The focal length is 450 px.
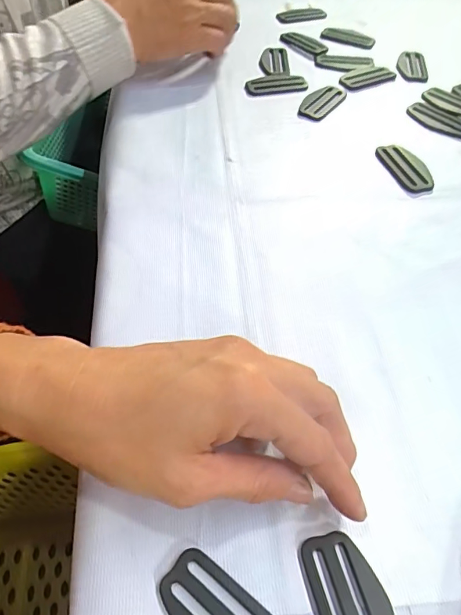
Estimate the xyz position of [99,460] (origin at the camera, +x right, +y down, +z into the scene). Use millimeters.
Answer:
(-46, 54, 158)

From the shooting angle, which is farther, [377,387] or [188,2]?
[188,2]

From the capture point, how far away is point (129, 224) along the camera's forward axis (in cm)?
31.1

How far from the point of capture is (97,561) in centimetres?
18.9

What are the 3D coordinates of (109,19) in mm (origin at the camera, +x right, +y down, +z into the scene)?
(-103, -244, 381)

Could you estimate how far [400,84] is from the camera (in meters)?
0.46

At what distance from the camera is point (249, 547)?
0.633ft

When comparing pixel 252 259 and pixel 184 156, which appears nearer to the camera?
pixel 252 259

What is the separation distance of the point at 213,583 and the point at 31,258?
1.450 ft

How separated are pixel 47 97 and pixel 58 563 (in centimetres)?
35.8

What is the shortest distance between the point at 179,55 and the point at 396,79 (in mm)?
222

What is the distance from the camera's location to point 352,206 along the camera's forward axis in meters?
0.33

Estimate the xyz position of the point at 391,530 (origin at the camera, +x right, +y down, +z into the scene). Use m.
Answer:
(0.071, 0.099, 0.199)

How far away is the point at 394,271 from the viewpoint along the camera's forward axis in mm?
298

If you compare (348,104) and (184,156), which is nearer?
(184,156)

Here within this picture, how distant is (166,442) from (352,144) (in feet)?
1.07

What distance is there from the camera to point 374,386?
0.797 feet

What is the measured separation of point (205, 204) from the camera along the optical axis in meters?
0.33

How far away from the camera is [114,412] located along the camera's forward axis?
15.3 centimetres

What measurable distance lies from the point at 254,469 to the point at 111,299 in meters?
0.15

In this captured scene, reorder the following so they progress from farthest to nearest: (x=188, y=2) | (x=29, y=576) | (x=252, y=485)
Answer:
(x=188, y=2) → (x=29, y=576) → (x=252, y=485)

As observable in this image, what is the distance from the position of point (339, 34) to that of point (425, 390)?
46.3cm

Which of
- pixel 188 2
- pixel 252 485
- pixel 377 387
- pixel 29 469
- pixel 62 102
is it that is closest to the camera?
pixel 252 485
